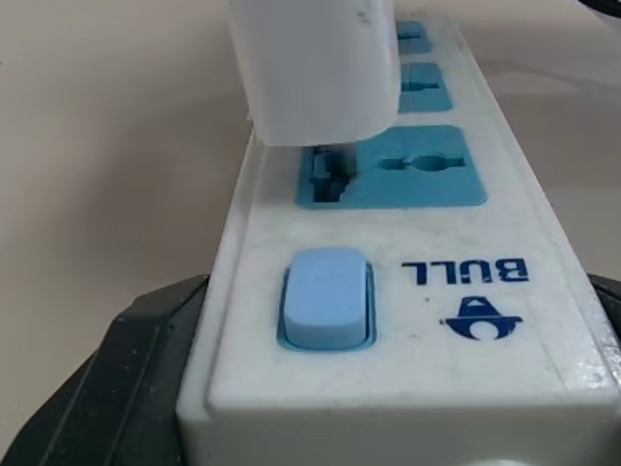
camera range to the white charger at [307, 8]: 0.082 m
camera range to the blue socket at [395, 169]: 0.124 m
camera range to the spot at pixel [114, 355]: 0.075 m
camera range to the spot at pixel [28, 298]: 0.147 m
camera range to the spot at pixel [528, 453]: 0.076 m
